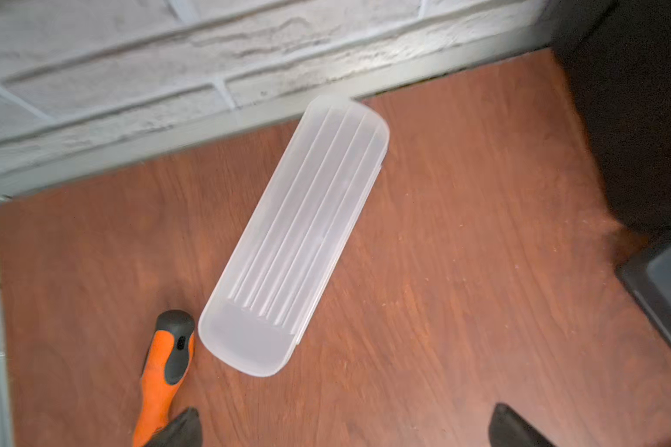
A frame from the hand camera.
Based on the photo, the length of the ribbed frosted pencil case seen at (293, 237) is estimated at 24 centimetres.
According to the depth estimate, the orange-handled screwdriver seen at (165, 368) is 22 centimetres from the camera.
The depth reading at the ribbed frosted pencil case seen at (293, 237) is 25 centimetres.
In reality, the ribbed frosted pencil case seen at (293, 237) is 8 centimetres wide.
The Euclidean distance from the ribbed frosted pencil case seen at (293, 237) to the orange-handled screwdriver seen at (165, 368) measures 13 centimetres.
